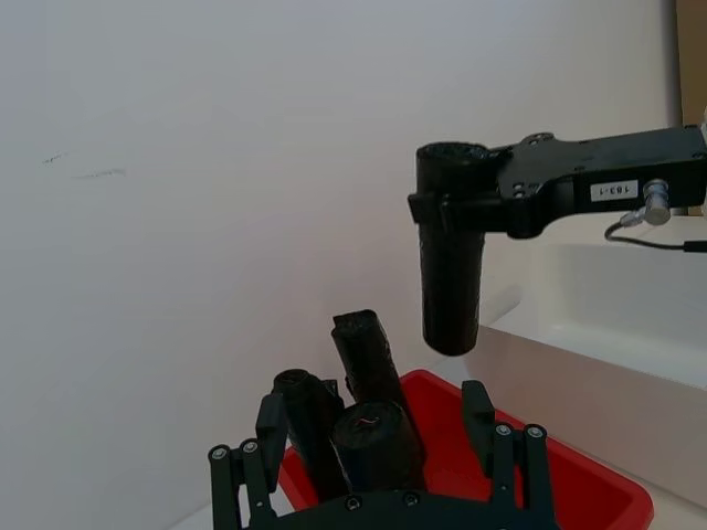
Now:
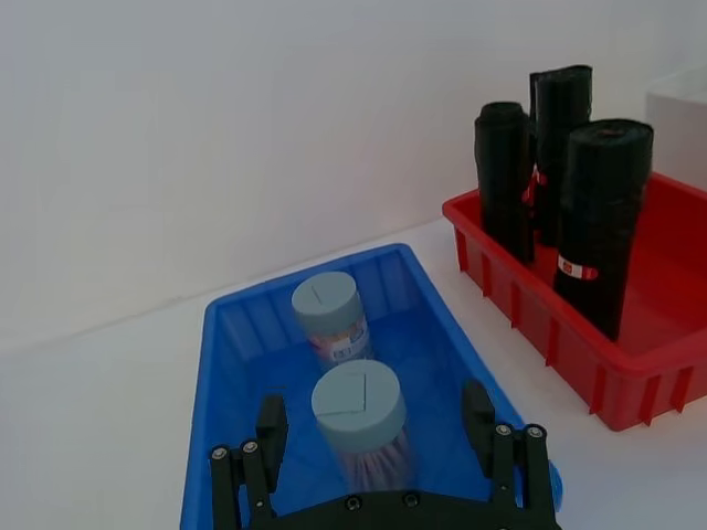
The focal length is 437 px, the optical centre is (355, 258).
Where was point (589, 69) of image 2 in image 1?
[374, 314]
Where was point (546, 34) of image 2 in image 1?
[352, 265]
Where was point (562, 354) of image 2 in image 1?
out of view
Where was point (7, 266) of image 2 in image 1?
out of view
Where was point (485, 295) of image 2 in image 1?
out of view
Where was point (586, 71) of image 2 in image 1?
[372, 317]
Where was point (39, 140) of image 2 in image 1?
out of view
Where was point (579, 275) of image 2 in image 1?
out of view
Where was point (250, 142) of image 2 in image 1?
[54, 437]
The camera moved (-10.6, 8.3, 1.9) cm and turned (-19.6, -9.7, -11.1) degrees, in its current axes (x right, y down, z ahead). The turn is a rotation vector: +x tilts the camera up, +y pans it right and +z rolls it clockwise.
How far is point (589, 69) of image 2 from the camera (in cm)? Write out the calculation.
Same point in image 1: (374, 314)
Lens distortion: small
Corrected for the turn = (374, 314) rotated by (19.6, 9.7, 11.1) degrees = (454, 173)
Shift in x = 454 − 589 = -135 px
Pixels from centre = 454 − 355 = 99 px
Depth = (focal length × move right − pixels from centre × move ahead) / shift = (437 × (-10.6) − 99 × 1.9) / (-135) = (-4632.2 − 188.1) / (-135) = -4820.3 / (-135) = 35.7 cm
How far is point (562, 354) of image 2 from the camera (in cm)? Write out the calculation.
Same point in image 1: out of view, so can't triangulate
Depth ≈ 29.9 cm
